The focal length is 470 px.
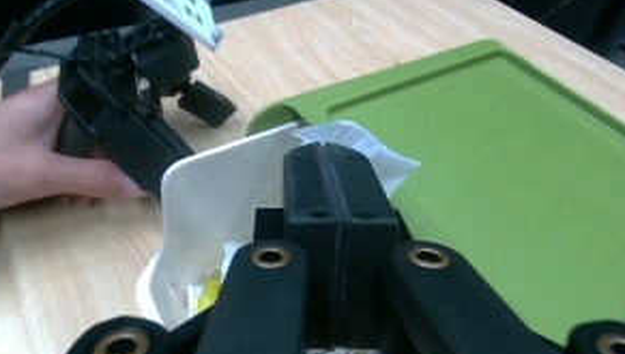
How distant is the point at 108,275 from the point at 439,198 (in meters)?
0.197

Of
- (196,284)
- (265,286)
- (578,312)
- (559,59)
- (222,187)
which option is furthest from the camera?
(559,59)

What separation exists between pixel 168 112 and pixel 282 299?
1.094 feet

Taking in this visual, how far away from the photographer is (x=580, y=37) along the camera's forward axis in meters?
1.453

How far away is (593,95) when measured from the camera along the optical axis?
446 mm

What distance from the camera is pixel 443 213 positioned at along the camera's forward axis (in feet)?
0.525

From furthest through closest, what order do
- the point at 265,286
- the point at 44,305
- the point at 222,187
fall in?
1. the point at 44,305
2. the point at 222,187
3. the point at 265,286

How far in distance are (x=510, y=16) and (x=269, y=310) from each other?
0.566m

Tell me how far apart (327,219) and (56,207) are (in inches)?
10.66

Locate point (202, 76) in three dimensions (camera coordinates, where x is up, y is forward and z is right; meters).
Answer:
(0.091, 0.409, -0.098)

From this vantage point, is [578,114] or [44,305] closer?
[578,114]

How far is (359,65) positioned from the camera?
1.448 ft

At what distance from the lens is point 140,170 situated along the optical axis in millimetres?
246

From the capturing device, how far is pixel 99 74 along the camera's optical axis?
23.1 centimetres

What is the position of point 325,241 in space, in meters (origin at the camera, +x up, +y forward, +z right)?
(-0.011, 0.081, 0.002)

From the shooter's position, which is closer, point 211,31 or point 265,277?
point 265,277

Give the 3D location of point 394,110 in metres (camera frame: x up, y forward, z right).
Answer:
(0.028, 0.195, 0.033)

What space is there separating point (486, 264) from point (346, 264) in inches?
3.16

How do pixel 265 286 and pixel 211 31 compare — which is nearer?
pixel 265 286

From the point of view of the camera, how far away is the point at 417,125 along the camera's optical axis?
0.191 meters

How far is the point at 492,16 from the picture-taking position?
0.535 meters

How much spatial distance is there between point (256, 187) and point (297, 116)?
3.9 cm

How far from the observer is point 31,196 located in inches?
9.61
